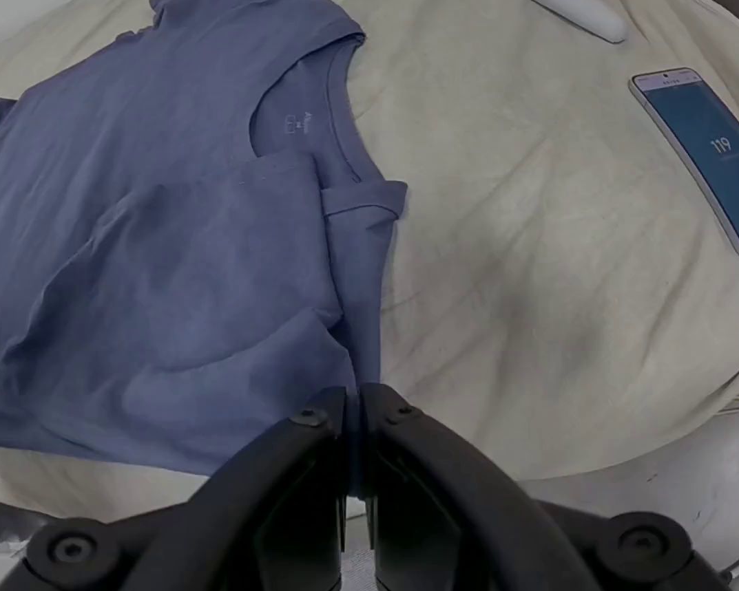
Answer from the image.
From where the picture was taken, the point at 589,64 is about 9 inches away.
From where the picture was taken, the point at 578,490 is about 6 inches away.
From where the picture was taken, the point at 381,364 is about 7 inches away.
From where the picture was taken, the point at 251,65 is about 11 inches away.
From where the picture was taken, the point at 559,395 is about 7 inches away.
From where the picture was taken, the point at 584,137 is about 8 inches away.
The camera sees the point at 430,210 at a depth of 8 inches.
